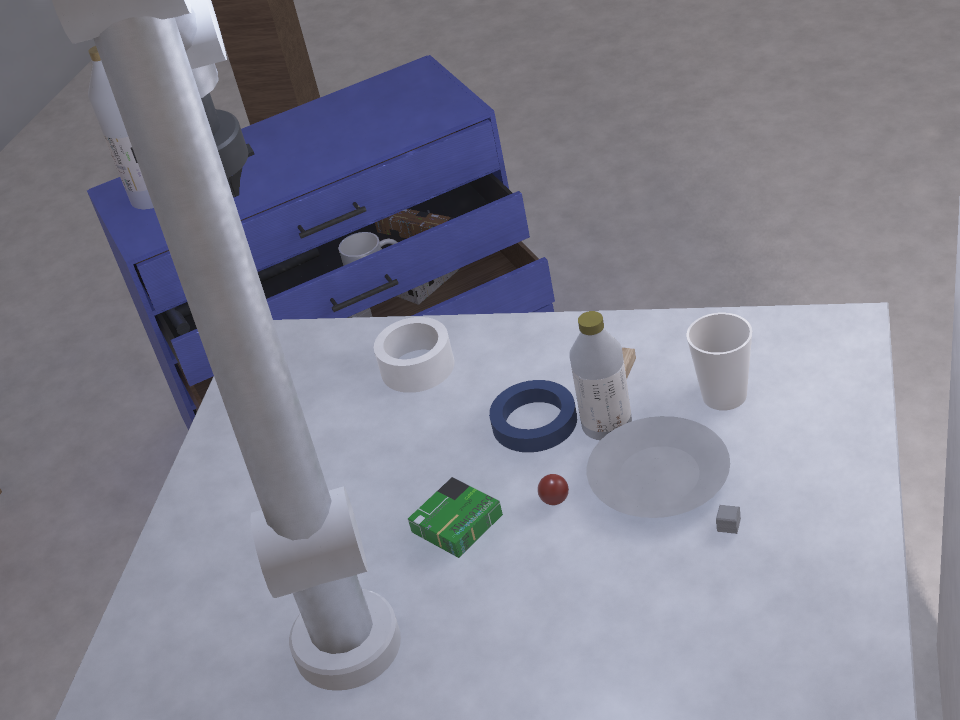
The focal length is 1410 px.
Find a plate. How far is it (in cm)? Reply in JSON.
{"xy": [658, 467], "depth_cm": 170.8}
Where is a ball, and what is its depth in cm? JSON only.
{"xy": [553, 489], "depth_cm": 167.1}
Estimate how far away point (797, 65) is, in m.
3.802
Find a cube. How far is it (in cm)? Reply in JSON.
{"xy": [728, 519], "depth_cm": 159.9}
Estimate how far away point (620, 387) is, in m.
1.722
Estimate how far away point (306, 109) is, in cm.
282.9
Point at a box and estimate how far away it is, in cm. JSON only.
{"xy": [455, 517], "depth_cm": 167.2}
